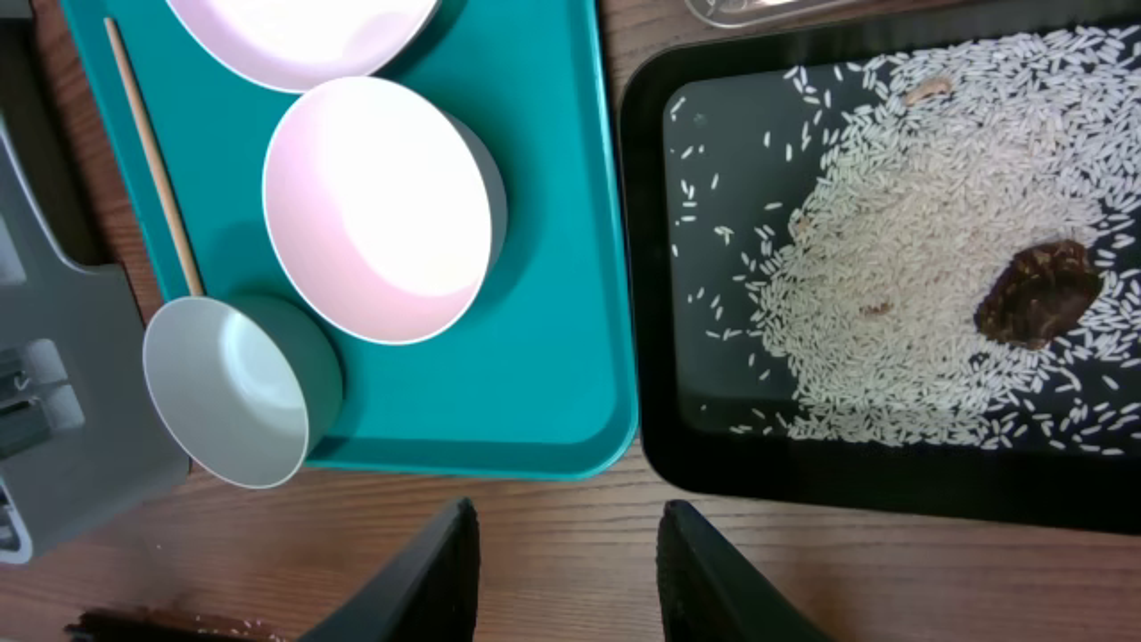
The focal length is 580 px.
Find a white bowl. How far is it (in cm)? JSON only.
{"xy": [382, 184], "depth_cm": 29.7}
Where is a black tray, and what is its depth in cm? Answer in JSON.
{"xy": [1036, 487], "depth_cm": 23.7}
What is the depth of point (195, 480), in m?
0.438
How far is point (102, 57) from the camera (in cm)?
33.8
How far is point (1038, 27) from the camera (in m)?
0.205
